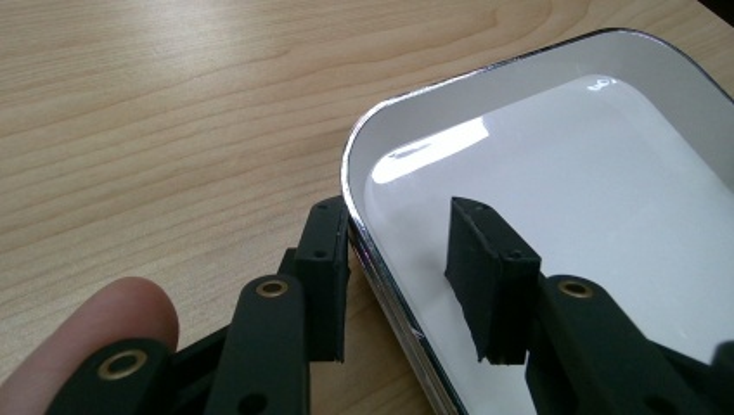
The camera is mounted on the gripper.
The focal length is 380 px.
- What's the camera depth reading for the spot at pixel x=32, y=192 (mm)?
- 118 millimetres
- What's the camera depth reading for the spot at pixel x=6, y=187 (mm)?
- 117 millimetres
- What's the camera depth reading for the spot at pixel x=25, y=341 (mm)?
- 99 millimetres
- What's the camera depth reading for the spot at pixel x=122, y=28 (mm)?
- 158 millimetres
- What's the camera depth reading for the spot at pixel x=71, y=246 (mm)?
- 113 millimetres
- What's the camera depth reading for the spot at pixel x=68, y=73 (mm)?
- 142 millimetres
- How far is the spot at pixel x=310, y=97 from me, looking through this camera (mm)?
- 161 millimetres
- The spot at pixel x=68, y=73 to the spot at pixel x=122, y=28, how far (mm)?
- 31 millimetres
